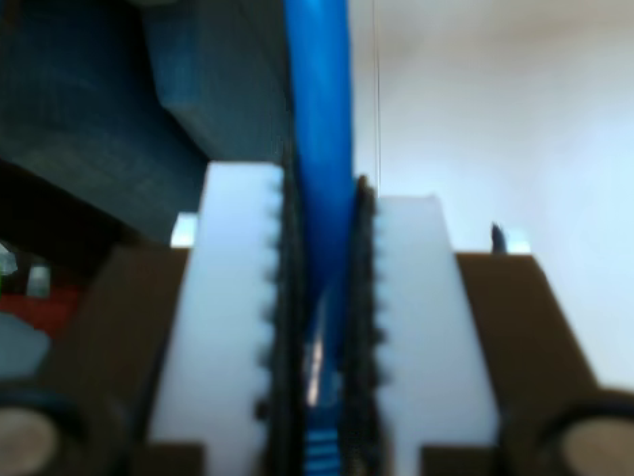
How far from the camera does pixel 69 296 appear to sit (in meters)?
3.213

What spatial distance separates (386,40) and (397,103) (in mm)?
165

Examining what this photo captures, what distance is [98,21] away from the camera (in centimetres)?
116.2

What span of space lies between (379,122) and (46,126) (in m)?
0.903

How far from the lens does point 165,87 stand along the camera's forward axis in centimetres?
123.1

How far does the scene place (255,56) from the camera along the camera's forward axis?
154.2 centimetres

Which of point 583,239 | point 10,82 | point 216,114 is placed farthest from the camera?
point 583,239

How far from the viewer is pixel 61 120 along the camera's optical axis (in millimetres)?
1096

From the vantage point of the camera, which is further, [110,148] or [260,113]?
[260,113]

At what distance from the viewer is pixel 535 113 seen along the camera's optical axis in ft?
5.765

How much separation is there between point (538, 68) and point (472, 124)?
7.48 inches

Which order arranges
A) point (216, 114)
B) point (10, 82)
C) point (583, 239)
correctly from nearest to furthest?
point (10, 82), point (216, 114), point (583, 239)

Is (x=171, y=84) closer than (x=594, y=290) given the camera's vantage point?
Yes

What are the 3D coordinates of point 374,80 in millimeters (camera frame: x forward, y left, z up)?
(1871, -131, 359)

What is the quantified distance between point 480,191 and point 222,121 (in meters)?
0.644

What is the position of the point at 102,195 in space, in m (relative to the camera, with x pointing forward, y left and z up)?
(1.251, 0.321, 0.063)

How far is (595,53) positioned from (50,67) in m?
1.181

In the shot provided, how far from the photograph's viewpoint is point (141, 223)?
1.360 meters

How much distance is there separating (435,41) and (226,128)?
0.702 meters

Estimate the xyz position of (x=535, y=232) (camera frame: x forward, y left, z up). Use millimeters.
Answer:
(1689, -451, 11)

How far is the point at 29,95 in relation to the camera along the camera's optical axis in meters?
1.061

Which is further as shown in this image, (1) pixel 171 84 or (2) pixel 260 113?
(2) pixel 260 113

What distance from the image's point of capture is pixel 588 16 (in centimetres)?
179.2
